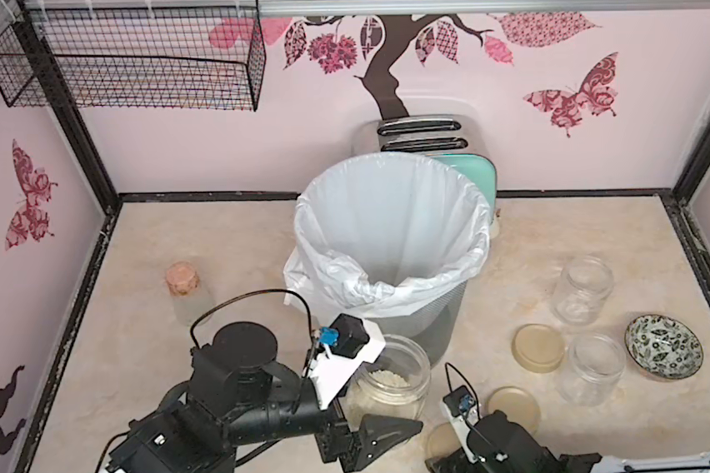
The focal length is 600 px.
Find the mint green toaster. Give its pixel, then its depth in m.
(457, 141), 1.076 m
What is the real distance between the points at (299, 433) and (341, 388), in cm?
6.2
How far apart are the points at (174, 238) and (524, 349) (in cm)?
68.5
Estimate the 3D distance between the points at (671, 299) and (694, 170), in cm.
30.1
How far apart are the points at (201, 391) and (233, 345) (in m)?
0.048
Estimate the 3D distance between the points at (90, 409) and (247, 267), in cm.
35.1
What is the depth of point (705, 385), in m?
0.973
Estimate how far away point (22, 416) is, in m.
0.970
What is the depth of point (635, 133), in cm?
121.3
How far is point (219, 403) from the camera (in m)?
0.512
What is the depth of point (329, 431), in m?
0.582
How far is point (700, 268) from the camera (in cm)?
116.8
